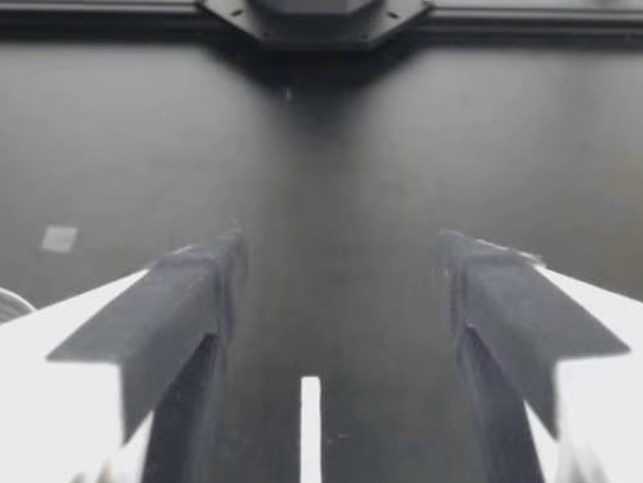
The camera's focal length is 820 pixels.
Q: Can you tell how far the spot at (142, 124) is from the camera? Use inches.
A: About 22.6 in.
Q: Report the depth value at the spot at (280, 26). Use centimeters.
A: About 61.9 cm.
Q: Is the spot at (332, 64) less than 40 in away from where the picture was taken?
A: Yes.
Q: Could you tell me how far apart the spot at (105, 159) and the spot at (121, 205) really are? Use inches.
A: About 1.8 in.
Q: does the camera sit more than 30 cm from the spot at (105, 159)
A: Yes.
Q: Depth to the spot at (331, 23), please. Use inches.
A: About 24.6 in.
